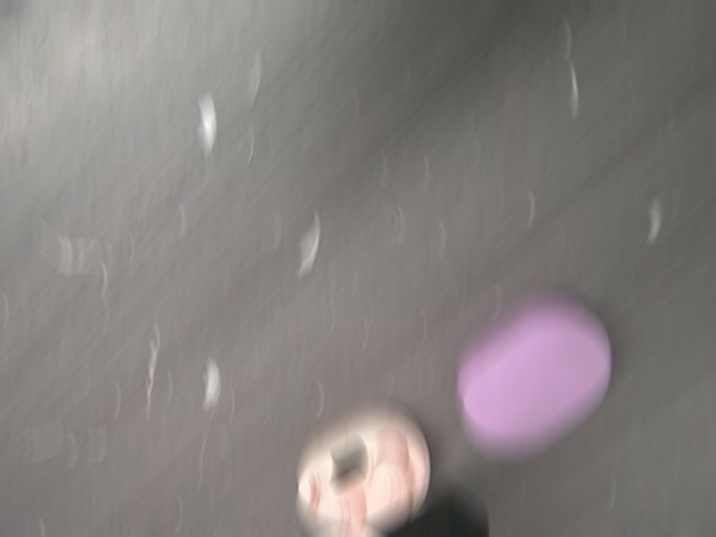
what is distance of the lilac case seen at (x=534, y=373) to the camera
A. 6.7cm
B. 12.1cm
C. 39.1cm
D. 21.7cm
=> D
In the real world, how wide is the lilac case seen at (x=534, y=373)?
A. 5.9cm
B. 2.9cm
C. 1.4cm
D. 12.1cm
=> A
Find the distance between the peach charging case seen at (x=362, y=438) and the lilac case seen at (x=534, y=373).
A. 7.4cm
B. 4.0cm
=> A
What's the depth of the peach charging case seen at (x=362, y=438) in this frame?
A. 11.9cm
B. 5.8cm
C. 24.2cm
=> C
